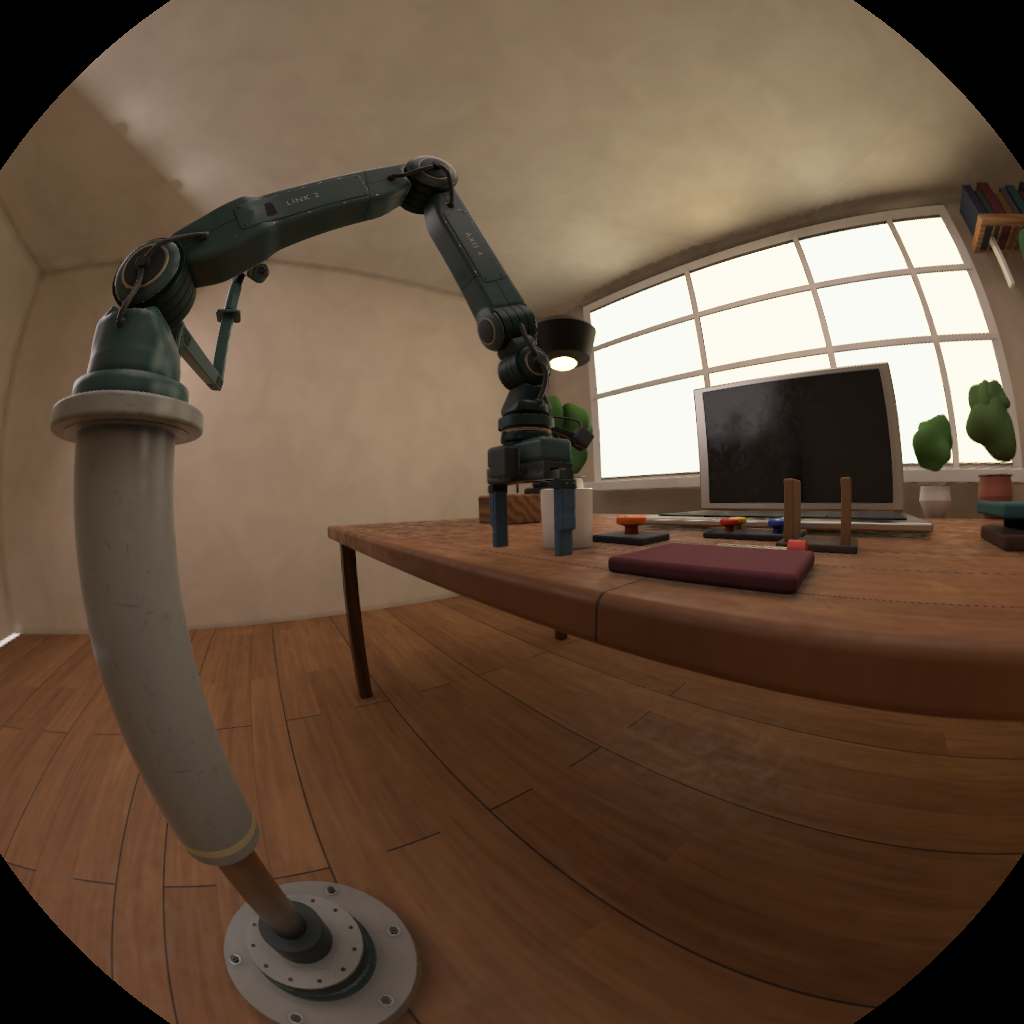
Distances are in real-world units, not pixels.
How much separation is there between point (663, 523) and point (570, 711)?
0.867 metres

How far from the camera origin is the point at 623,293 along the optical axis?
2.761m

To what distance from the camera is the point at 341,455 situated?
8.343 ft

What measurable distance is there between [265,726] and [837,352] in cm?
346.6

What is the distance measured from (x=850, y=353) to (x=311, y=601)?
3.995 m

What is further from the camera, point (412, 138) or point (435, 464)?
point (435, 464)

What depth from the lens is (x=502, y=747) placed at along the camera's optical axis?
1070 millimetres

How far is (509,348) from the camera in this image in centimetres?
42.7

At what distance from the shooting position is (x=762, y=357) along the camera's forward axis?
1.915 metres

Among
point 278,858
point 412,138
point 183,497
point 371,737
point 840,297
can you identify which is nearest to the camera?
point 278,858

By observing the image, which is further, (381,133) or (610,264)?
(610,264)

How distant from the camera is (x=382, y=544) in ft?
2.491

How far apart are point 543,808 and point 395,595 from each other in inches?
89.99

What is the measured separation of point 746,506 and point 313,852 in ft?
5.383

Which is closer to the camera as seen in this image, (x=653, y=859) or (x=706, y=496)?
(x=653, y=859)

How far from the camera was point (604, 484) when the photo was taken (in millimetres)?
2753

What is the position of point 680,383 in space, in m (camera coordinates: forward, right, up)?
(2.463, 1.258, 0.960)

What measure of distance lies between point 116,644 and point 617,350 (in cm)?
335.0

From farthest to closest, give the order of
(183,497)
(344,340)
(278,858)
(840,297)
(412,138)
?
(344,340) > (183,497) > (840,297) > (412,138) > (278,858)

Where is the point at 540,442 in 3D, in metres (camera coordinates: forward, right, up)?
(0.398, 0.031, 0.076)

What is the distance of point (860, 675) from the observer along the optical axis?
5.18 inches

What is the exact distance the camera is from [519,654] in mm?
1883

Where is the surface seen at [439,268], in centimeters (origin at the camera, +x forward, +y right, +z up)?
(261.5, -60.9, 204.7)
